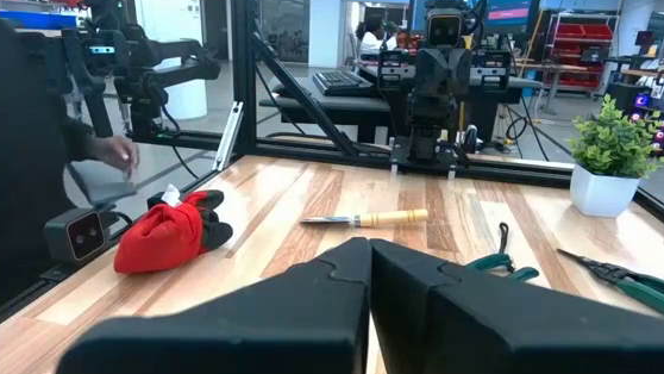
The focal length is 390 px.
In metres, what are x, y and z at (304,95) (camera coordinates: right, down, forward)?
(-0.053, -0.174, 0.739)

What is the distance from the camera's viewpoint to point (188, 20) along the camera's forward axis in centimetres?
389.3

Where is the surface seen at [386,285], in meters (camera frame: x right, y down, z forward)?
(0.011, 0.021, 0.081)

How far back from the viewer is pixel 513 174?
0.72 m

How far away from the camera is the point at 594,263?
45.2cm

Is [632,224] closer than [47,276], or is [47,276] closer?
[47,276]

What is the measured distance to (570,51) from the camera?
4.40 meters

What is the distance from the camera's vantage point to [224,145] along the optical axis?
731 millimetres

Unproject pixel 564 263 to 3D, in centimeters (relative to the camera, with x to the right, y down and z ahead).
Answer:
(27.9, 9.2, 46.1)

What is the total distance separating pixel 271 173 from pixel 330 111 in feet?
1.32

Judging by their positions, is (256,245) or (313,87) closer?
(256,245)

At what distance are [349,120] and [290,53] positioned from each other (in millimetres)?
3848

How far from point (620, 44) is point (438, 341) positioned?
544.6 cm

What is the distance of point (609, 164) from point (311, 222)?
439 millimetres

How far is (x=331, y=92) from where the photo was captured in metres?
1.14

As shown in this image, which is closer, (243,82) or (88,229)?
(88,229)

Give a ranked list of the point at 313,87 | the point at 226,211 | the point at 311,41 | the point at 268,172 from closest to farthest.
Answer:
the point at 226,211 → the point at 268,172 → the point at 313,87 → the point at 311,41

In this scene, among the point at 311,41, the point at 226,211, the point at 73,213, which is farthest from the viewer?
the point at 311,41

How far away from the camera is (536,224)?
56.0cm

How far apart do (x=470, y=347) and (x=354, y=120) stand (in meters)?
1.03

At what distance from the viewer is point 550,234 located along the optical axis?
0.53 m

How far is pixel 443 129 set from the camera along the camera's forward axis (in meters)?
0.72

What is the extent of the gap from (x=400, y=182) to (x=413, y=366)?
24.89 inches
